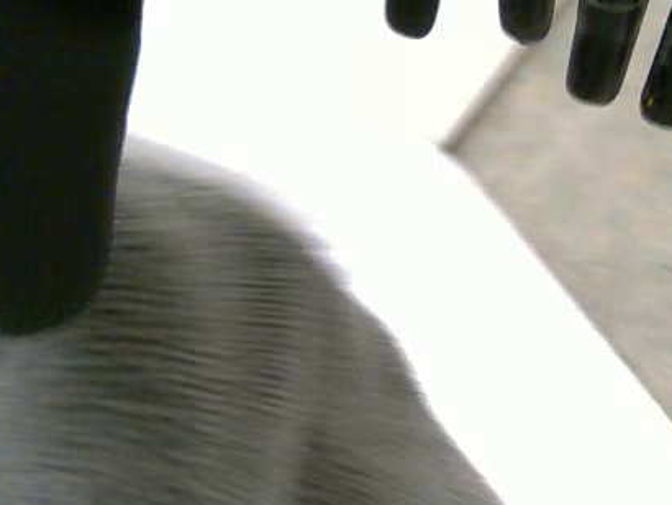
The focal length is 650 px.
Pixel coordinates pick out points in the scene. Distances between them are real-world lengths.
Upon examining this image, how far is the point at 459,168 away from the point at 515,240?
0.156 meters

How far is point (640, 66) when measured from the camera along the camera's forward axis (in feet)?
2.298

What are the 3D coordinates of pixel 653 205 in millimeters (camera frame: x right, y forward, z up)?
(335, 655, 50)

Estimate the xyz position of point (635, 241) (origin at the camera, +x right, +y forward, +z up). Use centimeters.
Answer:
(31.9, 66.3, 1.2)

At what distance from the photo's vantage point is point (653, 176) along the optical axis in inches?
26.08

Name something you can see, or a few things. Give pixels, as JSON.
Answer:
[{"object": "towel", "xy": [208, 489]}]

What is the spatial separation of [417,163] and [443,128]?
0.121 meters

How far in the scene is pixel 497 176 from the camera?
833 millimetres

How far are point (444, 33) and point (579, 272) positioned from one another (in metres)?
0.338

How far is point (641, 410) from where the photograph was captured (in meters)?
0.569

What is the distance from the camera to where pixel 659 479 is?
49.3 centimetres

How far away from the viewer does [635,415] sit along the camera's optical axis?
0.555m

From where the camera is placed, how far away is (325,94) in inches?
30.78

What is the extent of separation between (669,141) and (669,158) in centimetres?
1.8

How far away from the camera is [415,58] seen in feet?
2.639
